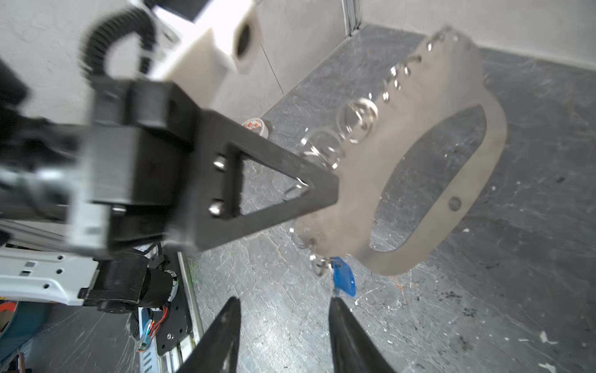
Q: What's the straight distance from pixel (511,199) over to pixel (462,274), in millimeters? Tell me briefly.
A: The distance from pixel (511,199) to pixel (462,274) is 116 millimeters.
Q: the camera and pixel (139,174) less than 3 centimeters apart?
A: no
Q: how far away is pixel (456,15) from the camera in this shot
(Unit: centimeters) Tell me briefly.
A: The estimated depth of pixel (456,15) from the camera is 42 centimeters.
